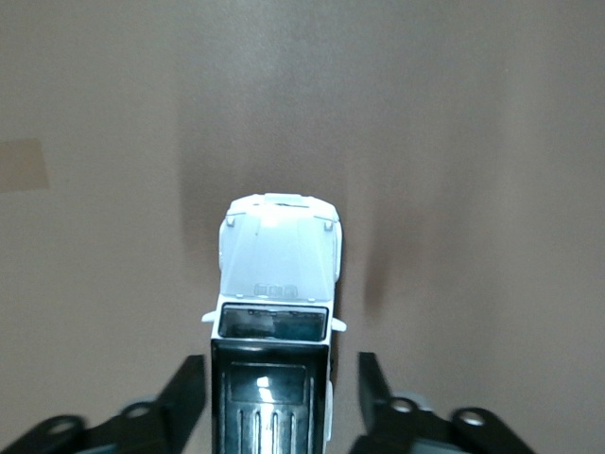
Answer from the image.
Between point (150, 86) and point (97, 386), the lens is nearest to point (150, 86).
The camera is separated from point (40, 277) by 18 centimeters.
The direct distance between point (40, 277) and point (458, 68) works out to 22 centimeters.
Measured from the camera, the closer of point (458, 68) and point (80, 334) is point (458, 68).
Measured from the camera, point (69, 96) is 17 centimeters away.
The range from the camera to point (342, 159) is 16 centimeters.
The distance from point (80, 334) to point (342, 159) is 16 centimeters.
